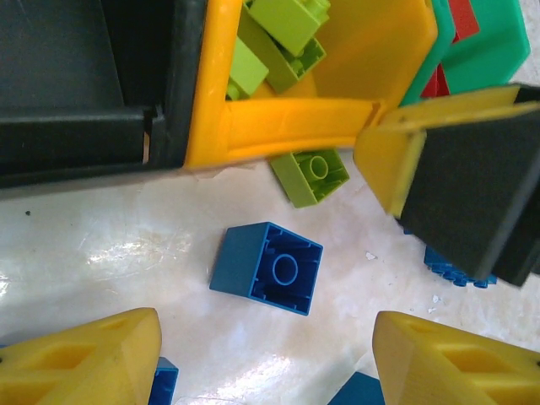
If the blue brick at <165, 375> is pushed straight away from the blue lego at <267, 265>, which way does the blue brick at <165, 375> slide in the image, left or right? Answer: Left.
If the robot pushed the stray lime brick at <310, 176> sideways toward the blue brick at <165, 375>, would it push to the right or left, as seen by the camera? Answer: Left.
Sweeping a ruler's edge top-to-bottom across the picture, which object does it meet first, the blue brick at <165, 375> or the stray lime brick at <310, 176>? Answer: The stray lime brick.
